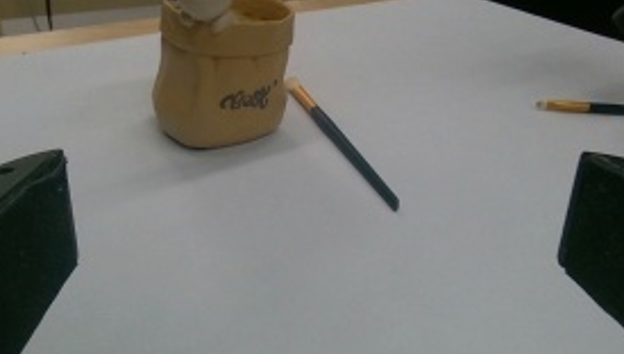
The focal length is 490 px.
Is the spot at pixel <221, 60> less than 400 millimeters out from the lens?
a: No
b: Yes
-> b: Yes
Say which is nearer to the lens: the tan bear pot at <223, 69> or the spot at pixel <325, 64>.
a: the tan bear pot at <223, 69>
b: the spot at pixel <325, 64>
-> a: the tan bear pot at <223, 69>
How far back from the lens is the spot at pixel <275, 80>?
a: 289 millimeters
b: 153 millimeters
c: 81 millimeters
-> a: 289 millimeters
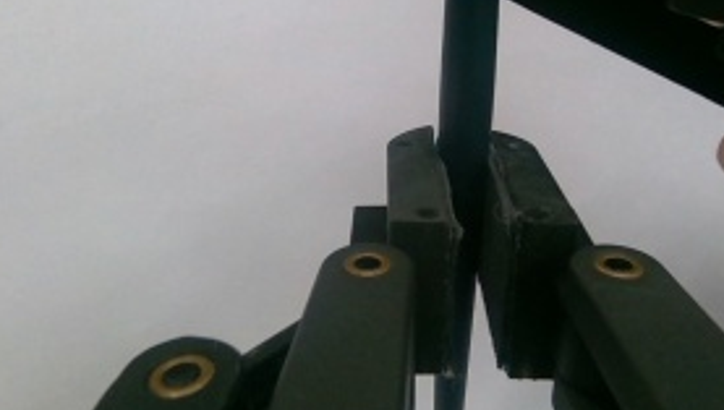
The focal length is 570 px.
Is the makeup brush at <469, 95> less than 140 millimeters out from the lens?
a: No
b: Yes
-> b: Yes
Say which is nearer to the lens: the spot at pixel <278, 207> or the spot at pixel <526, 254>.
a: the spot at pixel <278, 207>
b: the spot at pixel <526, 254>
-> b: the spot at pixel <526, 254>
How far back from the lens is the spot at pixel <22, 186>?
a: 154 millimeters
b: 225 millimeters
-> b: 225 millimeters
